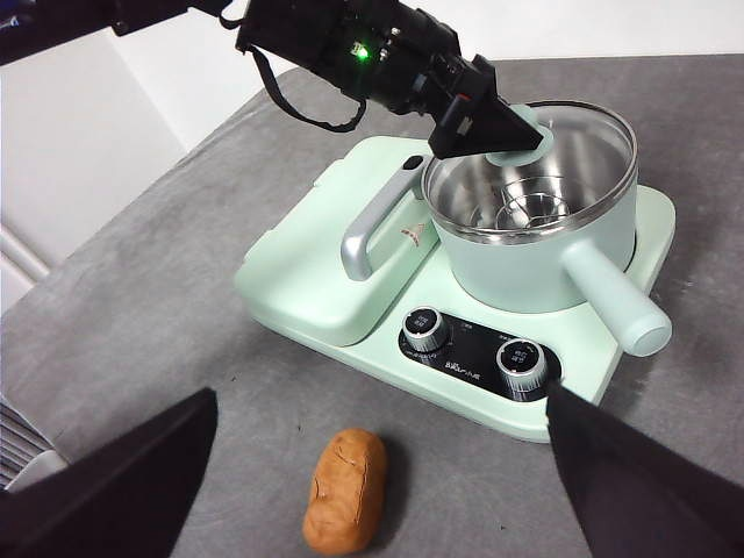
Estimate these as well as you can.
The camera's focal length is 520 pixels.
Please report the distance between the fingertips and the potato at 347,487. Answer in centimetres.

Straight-line range from the fingertips to the potato at 347,487: 28.2 cm.

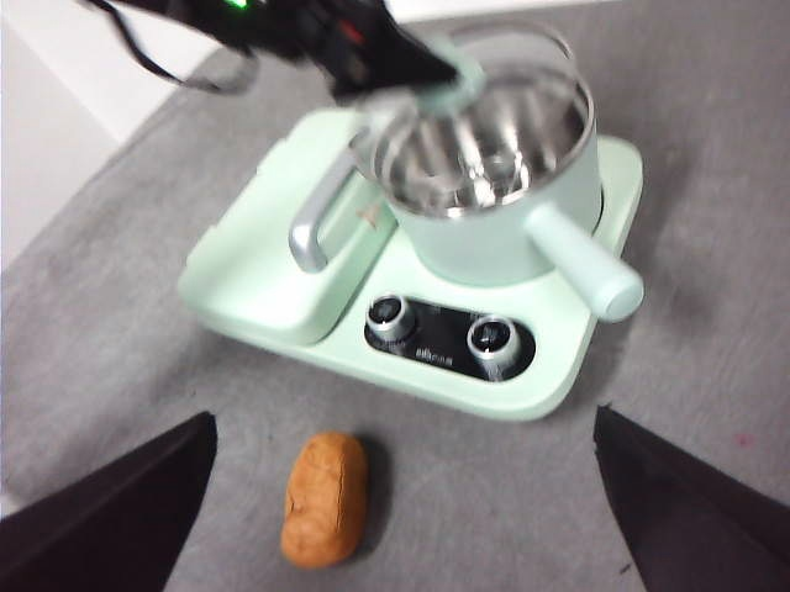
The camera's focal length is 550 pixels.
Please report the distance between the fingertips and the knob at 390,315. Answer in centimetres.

Straight-line range from the fingertips to the knob at 390,315: 28.0 cm.

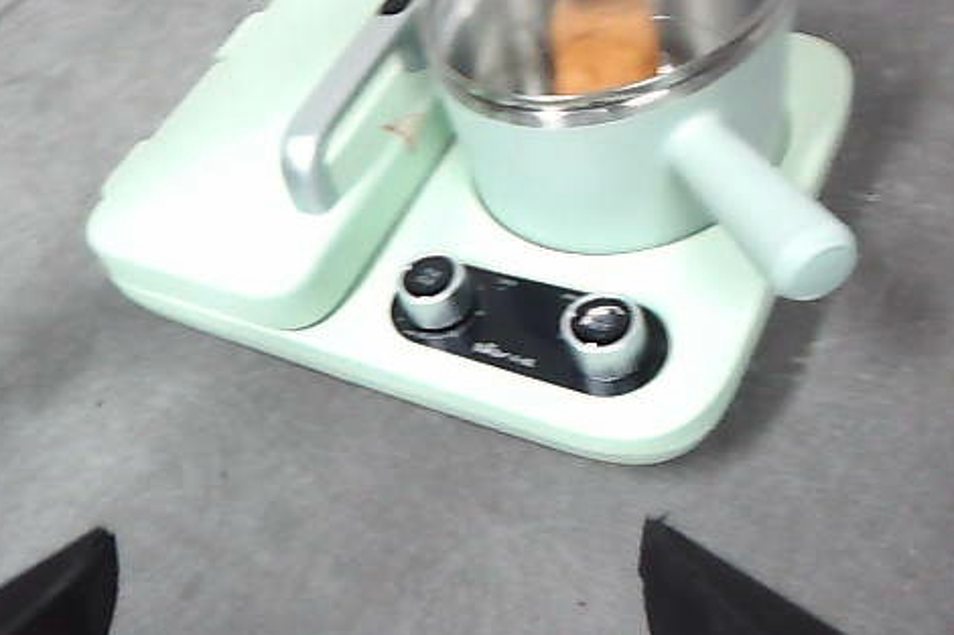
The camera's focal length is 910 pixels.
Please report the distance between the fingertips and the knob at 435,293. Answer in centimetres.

Straight-line range from the fingertips to the knob at 435,293: 29.9 cm.

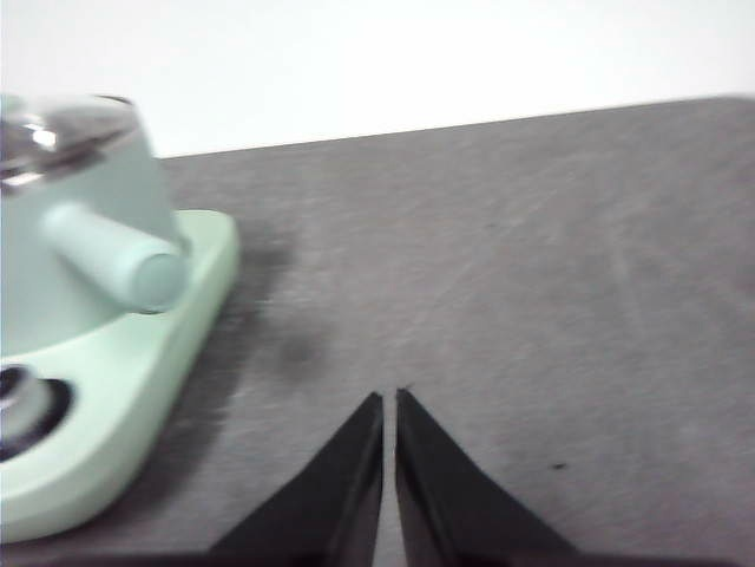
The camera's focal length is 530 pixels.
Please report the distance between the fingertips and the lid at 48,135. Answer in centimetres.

Straight-line range from the fingertips to the lid at 48,135: 24.9 cm.

